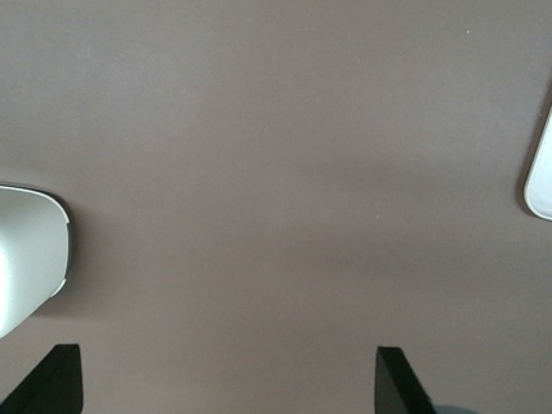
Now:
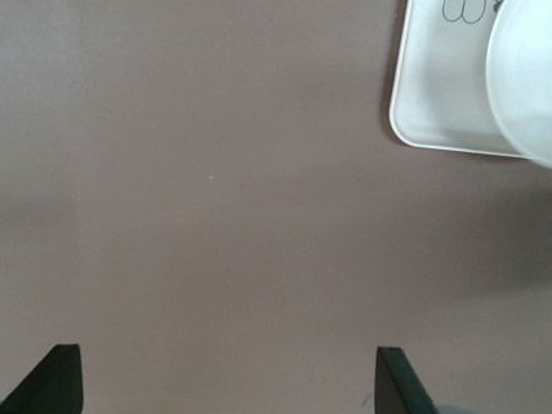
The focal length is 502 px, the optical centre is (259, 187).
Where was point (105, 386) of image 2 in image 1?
[256, 377]
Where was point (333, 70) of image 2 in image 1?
[486, 149]
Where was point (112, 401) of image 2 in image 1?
[259, 392]
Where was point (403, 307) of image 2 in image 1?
[512, 350]
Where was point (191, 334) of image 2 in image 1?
[336, 344]
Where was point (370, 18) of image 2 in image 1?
[521, 114]
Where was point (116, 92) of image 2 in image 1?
[321, 141]
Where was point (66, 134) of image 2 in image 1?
[276, 167]
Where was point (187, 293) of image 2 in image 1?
[340, 309]
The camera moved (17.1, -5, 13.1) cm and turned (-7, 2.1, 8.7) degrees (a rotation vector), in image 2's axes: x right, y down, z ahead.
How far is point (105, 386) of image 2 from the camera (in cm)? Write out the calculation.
In image 1: (256, 377)
Lens distortion: small
Corrected for the turn = (256, 377) rotated by (7, -2.1, -8.7) degrees = (261, 310)
Parallax in x = 261 - 105 = 156 px
Pixels from centre = 261 - 259 = 2 px
Depth = (focal length * move right - pixels from centre * move ahead) / parallax = (502 * 17.1 - 2 * 13.1) / 156 = (8584.2 - 26.2) / 156 = 8558 / 156 = 54.9 cm
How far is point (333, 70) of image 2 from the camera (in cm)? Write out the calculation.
In image 1: (486, 149)
Lens distortion: small
Corrected for the turn = (486, 149) rotated by (7, -2.1, -8.7) degrees = (456, 55)
Parallax in x = 456 - 333 = 123 px
Pixels from centre = 456 - 259 = 197 px
Depth = (focal length * move right - pixels from centre * move ahead) / parallax = (502 * 17.1 - 197 * 13.1) / 123 = (8584.2 - 2580.7) / 123 = 6003.5 / 123 = 48.8 cm
